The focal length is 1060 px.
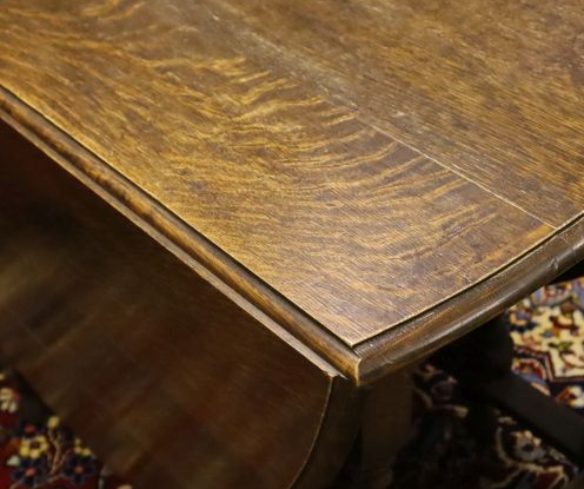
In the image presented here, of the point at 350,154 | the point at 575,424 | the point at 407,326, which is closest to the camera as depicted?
the point at 407,326

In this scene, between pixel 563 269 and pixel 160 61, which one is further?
pixel 160 61

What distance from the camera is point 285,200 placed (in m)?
0.87

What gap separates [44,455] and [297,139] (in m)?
0.78

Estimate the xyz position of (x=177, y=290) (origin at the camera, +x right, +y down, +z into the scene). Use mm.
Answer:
(-96, 38, 885)

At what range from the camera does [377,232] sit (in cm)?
83

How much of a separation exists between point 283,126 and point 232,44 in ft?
0.49

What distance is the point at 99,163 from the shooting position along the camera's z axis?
3.03ft

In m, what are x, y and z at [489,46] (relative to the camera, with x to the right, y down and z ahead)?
(0.19, -0.19, 1.00)

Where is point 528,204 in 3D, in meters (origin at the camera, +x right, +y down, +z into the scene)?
(0.19, -0.03, 0.84)

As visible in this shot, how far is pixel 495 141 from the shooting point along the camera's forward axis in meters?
0.90

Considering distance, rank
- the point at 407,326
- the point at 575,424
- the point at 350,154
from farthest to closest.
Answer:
the point at 575,424, the point at 350,154, the point at 407,326

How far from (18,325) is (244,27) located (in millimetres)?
512

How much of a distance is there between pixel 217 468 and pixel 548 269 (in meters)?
0.38

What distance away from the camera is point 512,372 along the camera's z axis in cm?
139

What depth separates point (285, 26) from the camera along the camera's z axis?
1.06 meters

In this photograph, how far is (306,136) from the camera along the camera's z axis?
93 centimetres

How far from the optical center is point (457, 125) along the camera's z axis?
0.92m

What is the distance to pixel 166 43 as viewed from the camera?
41.7 inches

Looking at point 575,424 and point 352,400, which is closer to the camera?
point 352,400

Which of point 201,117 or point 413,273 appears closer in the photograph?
point 413,273

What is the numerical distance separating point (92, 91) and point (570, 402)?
841mm

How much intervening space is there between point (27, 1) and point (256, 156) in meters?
0.39
